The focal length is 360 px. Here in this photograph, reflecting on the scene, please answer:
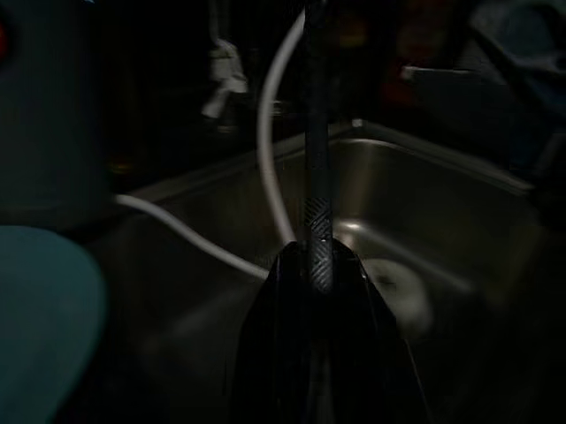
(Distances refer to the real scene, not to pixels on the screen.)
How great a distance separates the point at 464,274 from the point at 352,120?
274 mm

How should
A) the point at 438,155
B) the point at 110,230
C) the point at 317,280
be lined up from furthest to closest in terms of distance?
1. the point at 438,155
2. the point at 110,230
3. the point at 317,280

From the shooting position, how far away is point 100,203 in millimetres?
316

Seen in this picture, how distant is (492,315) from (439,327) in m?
0.07

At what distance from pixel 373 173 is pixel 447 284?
0.622 ft

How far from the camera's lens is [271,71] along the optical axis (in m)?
0.33

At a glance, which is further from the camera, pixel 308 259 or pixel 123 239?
pixel 123 239

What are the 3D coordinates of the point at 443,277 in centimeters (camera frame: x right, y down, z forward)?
(22.8, 9.9, 51.7)

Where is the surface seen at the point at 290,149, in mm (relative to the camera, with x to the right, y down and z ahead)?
(6, -76, 458)

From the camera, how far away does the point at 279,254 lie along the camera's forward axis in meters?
0.09

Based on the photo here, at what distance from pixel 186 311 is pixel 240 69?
0.29 metres

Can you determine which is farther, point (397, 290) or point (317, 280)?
point (397, 290)

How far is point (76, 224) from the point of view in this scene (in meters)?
0.31

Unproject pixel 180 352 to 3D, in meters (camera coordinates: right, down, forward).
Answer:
(-0.122, 0.168, 0.420)

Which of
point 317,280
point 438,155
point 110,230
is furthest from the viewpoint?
point 438,155

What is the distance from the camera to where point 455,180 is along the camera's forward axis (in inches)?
18.65

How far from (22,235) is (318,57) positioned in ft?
0.83

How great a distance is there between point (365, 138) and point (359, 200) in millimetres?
98

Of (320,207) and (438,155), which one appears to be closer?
(320,207)

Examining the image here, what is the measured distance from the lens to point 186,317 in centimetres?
43.9

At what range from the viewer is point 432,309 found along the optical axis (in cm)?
46.8

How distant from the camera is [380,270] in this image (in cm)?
51.7

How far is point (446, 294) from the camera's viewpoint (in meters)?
0.49
